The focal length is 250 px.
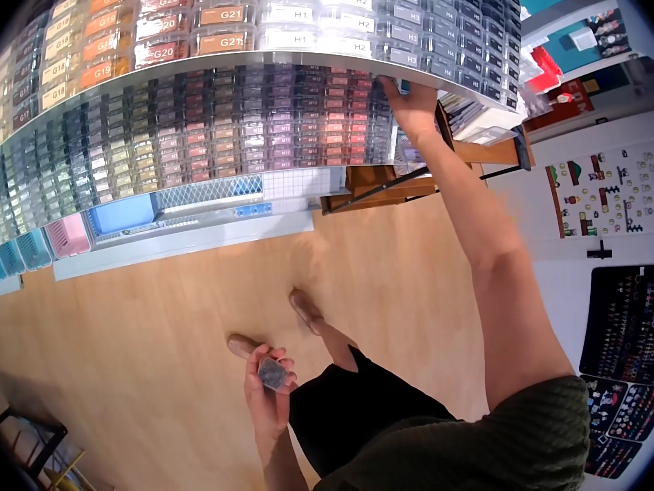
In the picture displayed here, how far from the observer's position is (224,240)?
1035 mm

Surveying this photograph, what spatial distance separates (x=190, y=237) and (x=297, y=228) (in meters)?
0.50

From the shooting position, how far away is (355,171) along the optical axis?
918 mm

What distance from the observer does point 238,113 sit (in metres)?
0.32

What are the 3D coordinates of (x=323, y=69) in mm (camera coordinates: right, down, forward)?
(-6, -275, 325)

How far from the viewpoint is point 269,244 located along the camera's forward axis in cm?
112.3

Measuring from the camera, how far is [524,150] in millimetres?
543

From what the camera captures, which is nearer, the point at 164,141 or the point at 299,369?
the point at 164,141

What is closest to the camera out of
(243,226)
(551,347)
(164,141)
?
(551,347)

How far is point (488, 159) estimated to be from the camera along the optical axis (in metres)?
0.49

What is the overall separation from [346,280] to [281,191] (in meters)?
0.72

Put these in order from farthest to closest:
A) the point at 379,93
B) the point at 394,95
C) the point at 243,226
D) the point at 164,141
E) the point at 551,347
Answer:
the point at 243,226, the point at 379,93, the point at 394,95, the point at 164,141, the point at 551,347

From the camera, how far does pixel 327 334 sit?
3.102ft

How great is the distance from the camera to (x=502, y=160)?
1.704ft

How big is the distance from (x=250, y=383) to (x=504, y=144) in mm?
789

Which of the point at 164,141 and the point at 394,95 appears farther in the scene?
the point at 394,95

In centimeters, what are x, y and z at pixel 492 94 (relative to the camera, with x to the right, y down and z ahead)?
(18.0, -16.6, 19.3)

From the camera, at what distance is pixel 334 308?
4.015 feet

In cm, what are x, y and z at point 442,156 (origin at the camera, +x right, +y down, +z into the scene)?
(16.2, -12.5, 31.2)

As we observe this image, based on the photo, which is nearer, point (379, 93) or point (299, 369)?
point (379, 93)

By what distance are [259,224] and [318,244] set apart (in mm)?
297

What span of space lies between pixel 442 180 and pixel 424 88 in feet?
0.47

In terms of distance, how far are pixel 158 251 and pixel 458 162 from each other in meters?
1.15
